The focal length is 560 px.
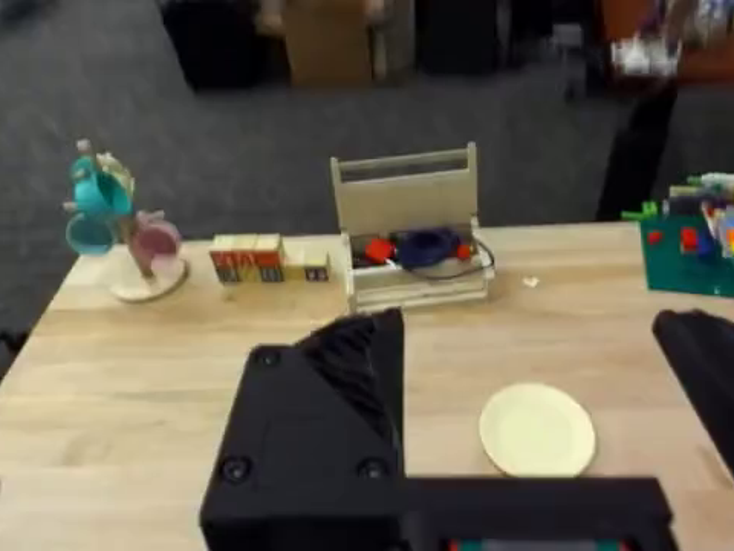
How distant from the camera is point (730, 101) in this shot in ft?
8.95

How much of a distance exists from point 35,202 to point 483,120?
2.19m

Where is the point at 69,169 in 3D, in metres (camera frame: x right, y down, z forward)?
(-1.480, -0.530, 2.893)

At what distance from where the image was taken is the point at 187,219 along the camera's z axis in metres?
2.46

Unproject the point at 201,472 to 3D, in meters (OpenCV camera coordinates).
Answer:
(-0.168, 0.200, 0.576)

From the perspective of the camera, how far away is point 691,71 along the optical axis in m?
1.35

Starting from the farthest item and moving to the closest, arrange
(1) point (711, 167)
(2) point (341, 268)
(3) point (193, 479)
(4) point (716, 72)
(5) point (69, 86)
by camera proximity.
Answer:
(5) point (69, 86) → (1) point (711, 167) → (4) point (716, 72) → (2) point (341, 268) → (3) point (193, 479)

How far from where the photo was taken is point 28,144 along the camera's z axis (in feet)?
10.24

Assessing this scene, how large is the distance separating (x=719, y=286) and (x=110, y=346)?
30.26 inches

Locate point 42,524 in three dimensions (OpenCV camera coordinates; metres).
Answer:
(-0.312, 0.240, 0.556)

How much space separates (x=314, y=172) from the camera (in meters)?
2.63

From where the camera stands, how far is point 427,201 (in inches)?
28.76

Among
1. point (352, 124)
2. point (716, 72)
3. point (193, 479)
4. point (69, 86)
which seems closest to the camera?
point (193, 479)

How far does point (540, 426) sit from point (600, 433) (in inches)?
2.37

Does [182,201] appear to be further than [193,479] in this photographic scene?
Yes

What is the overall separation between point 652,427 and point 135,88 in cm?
365.3

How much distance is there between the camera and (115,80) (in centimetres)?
361.8

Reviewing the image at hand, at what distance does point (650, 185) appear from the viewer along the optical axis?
1.68m

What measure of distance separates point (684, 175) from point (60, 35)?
4367 millimetres

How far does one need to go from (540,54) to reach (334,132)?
1441 mm

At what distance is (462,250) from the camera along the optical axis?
703mm

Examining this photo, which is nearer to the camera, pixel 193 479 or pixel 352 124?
pixel 193 479

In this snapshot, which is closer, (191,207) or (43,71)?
(191,207)
